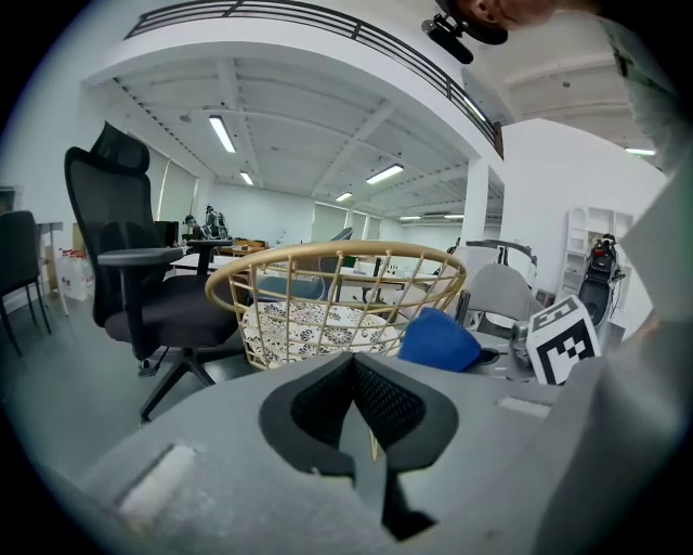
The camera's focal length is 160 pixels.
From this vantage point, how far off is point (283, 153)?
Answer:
9.8ft
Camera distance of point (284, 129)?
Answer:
7.0ft
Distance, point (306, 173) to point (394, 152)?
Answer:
8.5ft
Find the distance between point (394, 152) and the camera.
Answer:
8.2ft
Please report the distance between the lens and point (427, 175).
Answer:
9.6ft
